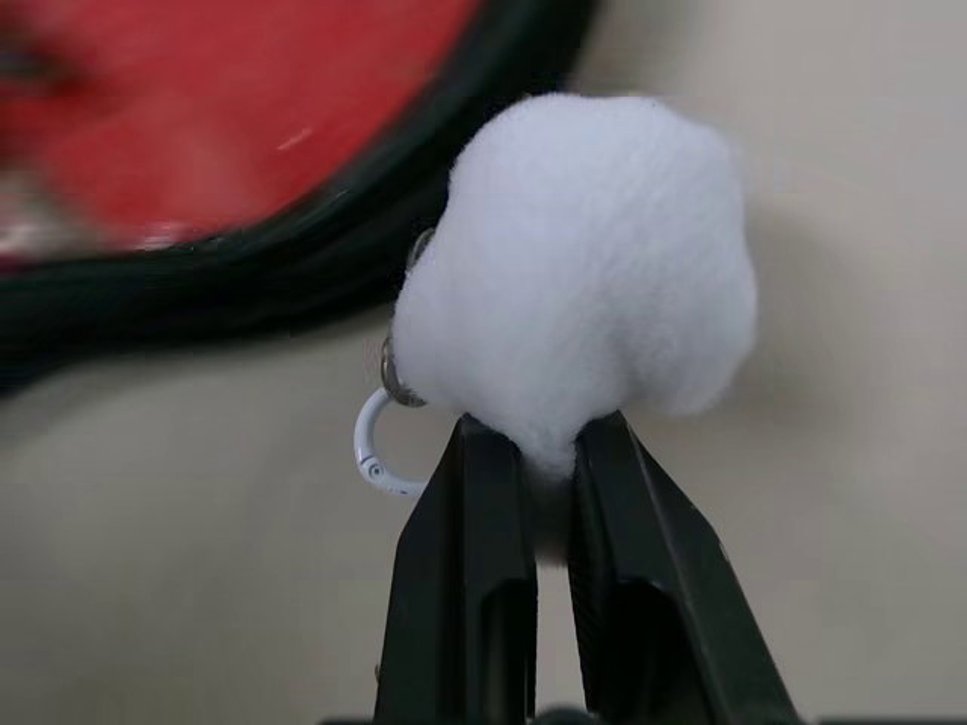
<question>Teleop here, how wide is the white charm so I can set the jaws?
(1) 29 mm
(2) 45 mm</question>
<answer>(2) 45 mm</answer>
<question>So how far away from us is the white charm in this picture?
(1) 68 mm
(2) 138 mm
(3) 97 mm</question>
<answer>(1) 68 mm</answer>
